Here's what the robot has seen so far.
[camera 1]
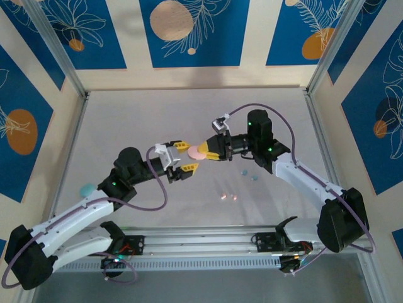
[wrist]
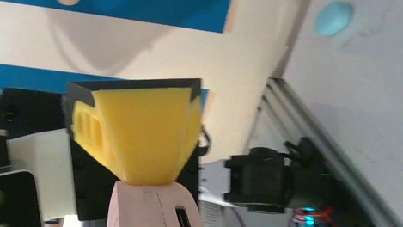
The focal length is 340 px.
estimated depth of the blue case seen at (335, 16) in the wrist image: 482 mm.
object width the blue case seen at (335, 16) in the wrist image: 50 mm.
